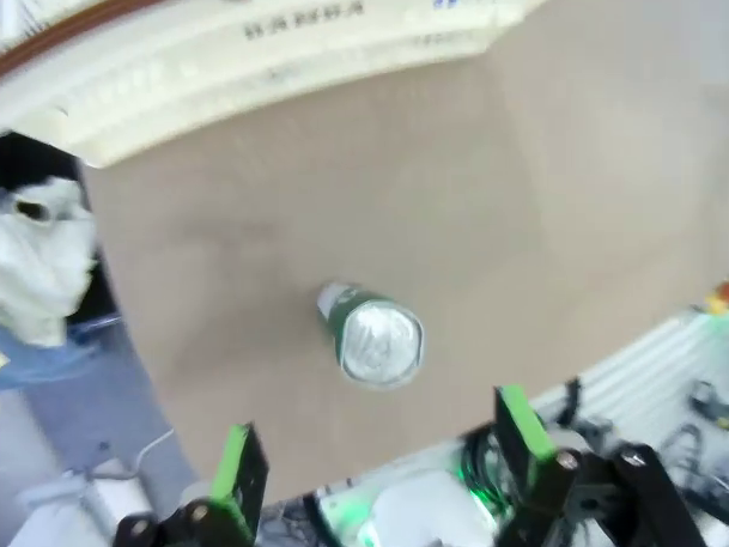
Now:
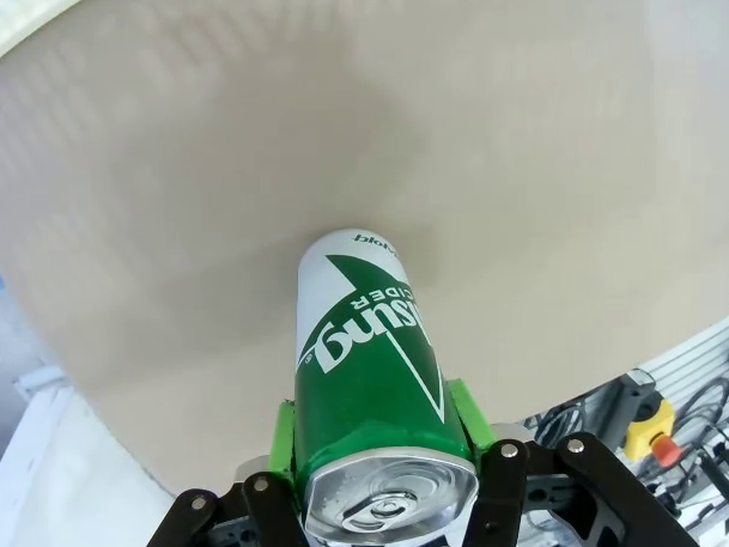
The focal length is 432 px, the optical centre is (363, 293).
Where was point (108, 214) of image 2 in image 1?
[215, 255]
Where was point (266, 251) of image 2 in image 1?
[310, 283]
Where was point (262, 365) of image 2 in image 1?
[302, 367]
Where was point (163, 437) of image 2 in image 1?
[219, 433]
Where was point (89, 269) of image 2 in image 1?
[194, 291]
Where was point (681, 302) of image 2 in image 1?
[597, 323]
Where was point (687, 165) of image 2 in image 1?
[571, 222]
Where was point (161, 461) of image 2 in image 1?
[212, 460]
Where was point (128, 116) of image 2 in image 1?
[236, 198]
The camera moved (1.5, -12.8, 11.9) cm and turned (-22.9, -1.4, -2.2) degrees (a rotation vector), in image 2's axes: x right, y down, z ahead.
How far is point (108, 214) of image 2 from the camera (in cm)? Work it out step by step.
Same point in image 1: (215, 255)
Lens distortion: too large to triangulate
Estimated depth ≈ 18.6 cm
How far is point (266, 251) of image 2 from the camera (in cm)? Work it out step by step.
Same point in image 1: (310, 283)
Lens distortion: small
Without the rotation = (310, 283) rotated by (22.9, 1.4, 2.2) degrees = (320, 97)
Disparity in y = 97 - 251 = -154 px
Pixels from centre = 97 - 293 = -196 px
Depth = (focal length · move down - pixels from centre · move ahead) / disparity = (432 · (-12.8) - (-196) · 11.9) / (-154) = (-5529.6 - (-2332.4)) / (-154) = -3197.2 / (-154) = 20.8 cm
